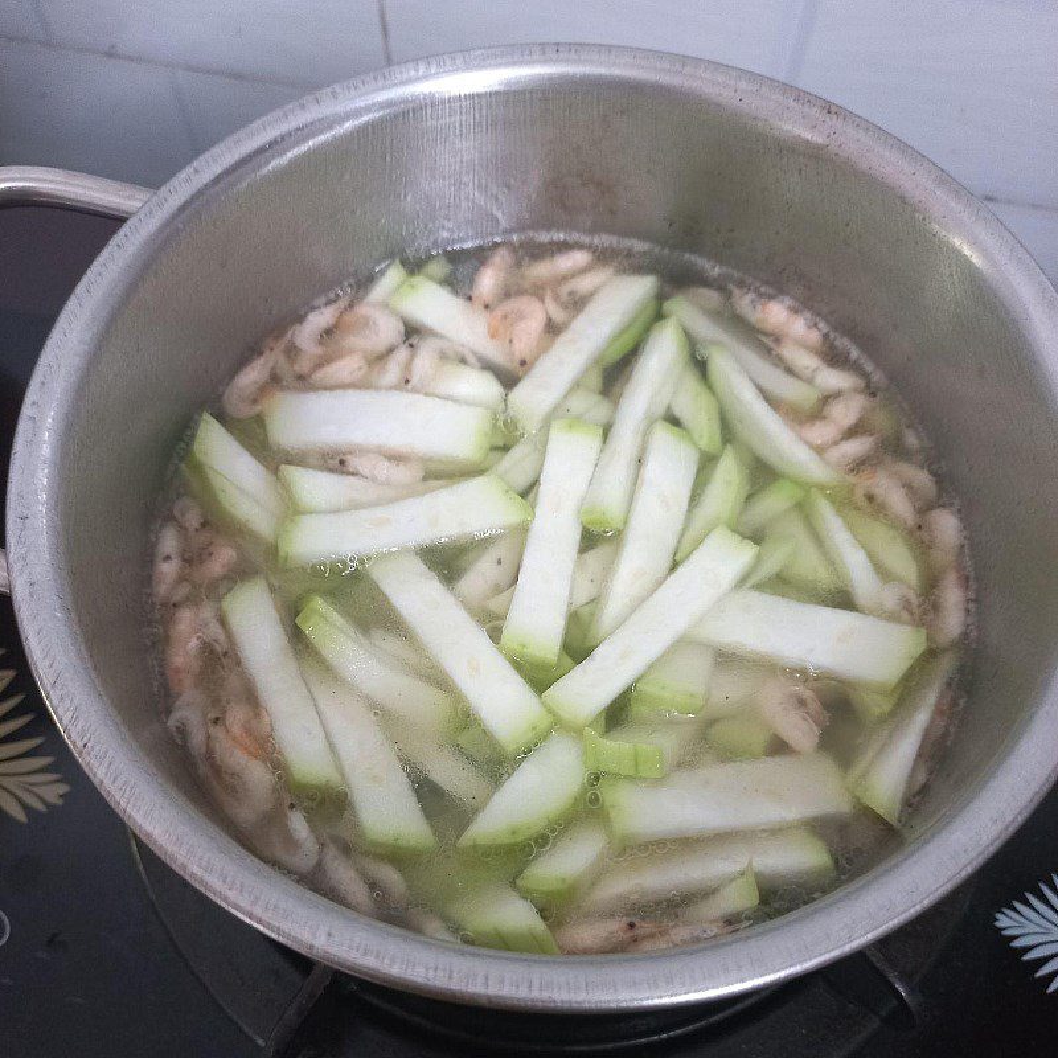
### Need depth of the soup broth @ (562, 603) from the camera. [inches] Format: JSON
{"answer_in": 15.2}

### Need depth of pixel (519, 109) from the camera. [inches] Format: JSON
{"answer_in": 16.3}

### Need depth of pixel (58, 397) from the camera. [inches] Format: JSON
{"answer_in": 14.0}

